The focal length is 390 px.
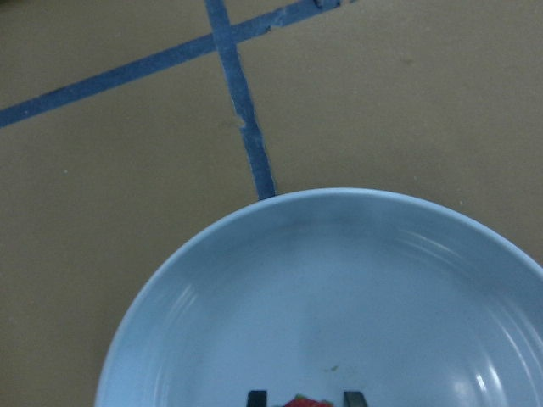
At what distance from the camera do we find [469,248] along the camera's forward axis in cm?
15.3

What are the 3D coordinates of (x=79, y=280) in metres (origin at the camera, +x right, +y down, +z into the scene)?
(-0.097, 0.039, 0.196)

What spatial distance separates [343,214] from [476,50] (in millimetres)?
97

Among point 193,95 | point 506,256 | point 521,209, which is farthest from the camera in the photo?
point 193,95

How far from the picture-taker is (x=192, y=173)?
0.630ft

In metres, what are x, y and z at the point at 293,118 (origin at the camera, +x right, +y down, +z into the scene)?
(0.010, -0.040, 0.187)

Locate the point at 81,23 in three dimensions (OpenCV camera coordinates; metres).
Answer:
(-0.102, -0.096, 0.210)

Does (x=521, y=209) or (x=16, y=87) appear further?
(x=16, y=87)

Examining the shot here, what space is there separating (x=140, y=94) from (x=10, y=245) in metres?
0.104

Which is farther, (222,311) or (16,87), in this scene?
(16,87)

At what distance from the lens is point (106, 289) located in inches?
7.60

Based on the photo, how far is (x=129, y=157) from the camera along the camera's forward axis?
0.198m

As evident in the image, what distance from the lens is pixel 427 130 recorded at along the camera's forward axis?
17.6 centimetres

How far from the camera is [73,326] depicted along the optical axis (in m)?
0.194

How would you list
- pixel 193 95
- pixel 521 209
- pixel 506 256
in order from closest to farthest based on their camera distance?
1. pixel 506 256
2. pixel 521 209
3. pixel 193 95

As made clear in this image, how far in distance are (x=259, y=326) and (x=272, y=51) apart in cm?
13.0

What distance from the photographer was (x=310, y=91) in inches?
7.35

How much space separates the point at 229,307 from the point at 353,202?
0.073 metres

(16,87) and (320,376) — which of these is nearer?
(320,376)

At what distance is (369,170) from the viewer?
0.586 ft

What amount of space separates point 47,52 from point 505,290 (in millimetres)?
250

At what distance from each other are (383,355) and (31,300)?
17.3 cm

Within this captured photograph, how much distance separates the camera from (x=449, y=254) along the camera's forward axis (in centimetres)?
16.0
